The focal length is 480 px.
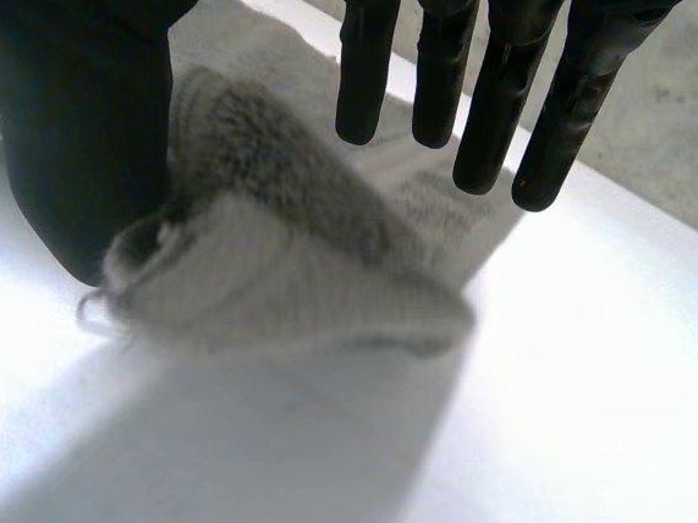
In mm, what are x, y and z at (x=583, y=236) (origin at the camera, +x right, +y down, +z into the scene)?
(232, -25, 470)

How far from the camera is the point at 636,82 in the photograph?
1.754ft

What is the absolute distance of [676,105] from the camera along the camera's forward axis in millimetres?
526

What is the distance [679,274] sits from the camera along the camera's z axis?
1.593 feet

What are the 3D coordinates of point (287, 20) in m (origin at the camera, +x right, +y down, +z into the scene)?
(-0.075, -0.296, 0.588)

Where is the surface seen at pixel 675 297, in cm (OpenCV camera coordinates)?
(31.8, 3.5, 45.8)

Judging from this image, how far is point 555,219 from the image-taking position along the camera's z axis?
472mm

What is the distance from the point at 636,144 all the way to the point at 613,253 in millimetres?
178

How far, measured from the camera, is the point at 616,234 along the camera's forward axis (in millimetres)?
496

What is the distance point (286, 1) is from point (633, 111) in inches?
17.92

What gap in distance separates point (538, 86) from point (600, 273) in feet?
0.858

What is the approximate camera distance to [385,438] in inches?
11.15

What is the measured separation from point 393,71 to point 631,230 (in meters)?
0.329

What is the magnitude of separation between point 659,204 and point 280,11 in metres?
0.523

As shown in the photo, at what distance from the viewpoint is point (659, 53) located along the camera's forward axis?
0.514m

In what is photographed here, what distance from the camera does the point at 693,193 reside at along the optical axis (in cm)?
55.3

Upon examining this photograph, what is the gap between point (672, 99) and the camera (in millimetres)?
526
